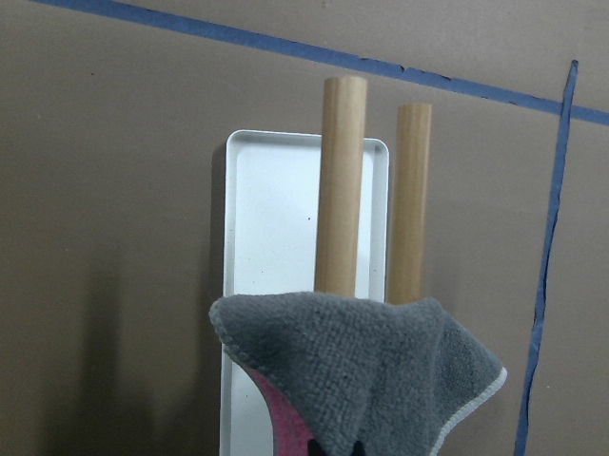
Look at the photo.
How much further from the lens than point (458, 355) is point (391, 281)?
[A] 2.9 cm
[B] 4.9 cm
[A] 2.9 cm

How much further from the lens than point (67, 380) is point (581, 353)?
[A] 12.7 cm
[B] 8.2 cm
[B] 8.2 cm

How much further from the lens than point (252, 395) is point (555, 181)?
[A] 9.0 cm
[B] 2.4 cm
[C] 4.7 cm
[C] 4.7 cm

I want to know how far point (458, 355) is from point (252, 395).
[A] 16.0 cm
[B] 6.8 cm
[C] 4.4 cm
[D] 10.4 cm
[A] 16.0 cm

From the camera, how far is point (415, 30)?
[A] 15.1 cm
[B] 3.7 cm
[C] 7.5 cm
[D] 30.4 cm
[D] 30.4 cm

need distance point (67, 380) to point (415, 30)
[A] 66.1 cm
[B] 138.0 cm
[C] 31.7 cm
[C] 31.7 cm

